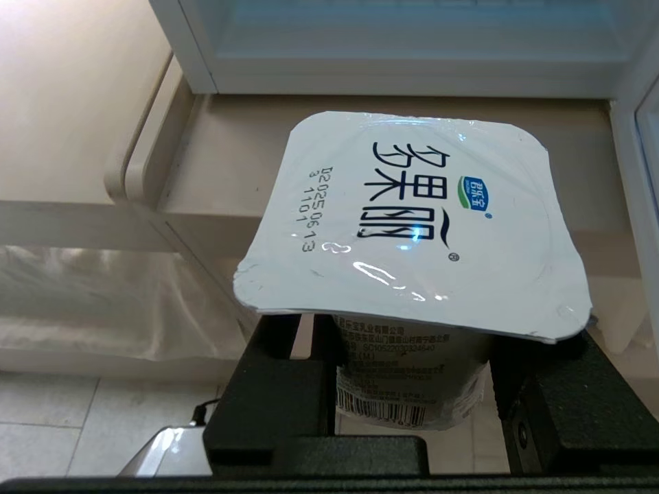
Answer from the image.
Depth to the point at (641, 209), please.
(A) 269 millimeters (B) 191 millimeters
A
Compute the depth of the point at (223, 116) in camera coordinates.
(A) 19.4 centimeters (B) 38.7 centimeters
B
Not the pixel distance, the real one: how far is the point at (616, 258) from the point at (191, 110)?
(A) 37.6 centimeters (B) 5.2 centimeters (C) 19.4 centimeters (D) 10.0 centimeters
A
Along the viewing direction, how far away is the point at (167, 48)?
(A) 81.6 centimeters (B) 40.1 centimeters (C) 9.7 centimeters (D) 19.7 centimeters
B
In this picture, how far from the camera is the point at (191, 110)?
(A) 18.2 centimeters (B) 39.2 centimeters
B
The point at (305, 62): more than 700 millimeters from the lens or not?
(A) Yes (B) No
B
